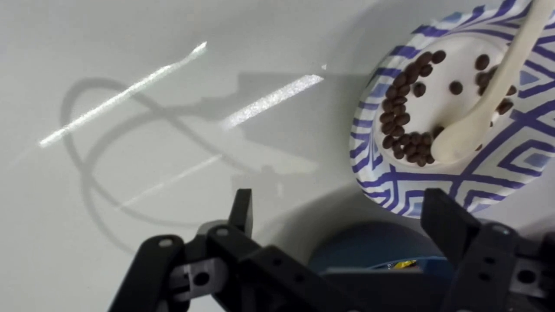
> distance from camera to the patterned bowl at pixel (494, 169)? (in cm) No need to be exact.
23 centimeters
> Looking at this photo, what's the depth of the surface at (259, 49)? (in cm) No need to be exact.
19 centimeters
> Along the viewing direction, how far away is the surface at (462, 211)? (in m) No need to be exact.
0.13 meters
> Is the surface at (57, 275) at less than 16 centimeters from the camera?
No
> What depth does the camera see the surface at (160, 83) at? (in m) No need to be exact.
0.19 meters
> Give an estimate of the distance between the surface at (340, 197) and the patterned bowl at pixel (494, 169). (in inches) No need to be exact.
4 inches
